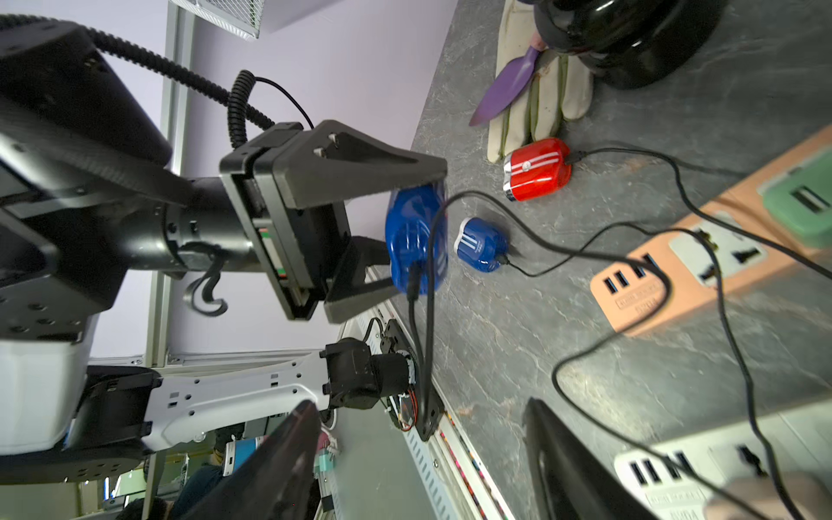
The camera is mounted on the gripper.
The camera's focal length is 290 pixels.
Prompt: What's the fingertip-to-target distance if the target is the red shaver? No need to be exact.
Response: From the fingertips, the distance to the red shaver comes to 0.27 m.

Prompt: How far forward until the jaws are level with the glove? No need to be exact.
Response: For the fingertips to be even with the glove, the arm must advance 0.31 m.

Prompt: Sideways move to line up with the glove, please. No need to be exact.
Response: Taken left-right from the claw, the glove is located 0.14 m right.

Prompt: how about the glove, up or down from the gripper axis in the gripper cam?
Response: To point straight at the glove, the robot's hand shifts in its camera picture up.

